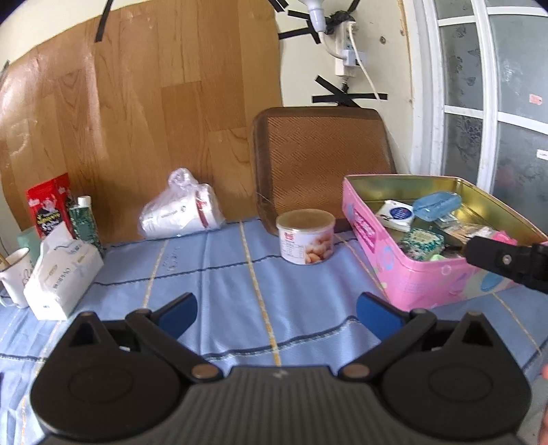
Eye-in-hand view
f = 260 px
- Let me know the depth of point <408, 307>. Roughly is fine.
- It's 0.26 m away.
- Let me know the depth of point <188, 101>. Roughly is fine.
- It's 0.48 m away.
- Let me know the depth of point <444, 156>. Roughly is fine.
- It's 0.62 m away.
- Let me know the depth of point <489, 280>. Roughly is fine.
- It's 0.25 m away.
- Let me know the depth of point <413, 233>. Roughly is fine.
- It's 0.34 m away.
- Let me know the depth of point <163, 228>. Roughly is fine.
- It's 0.48 m away.
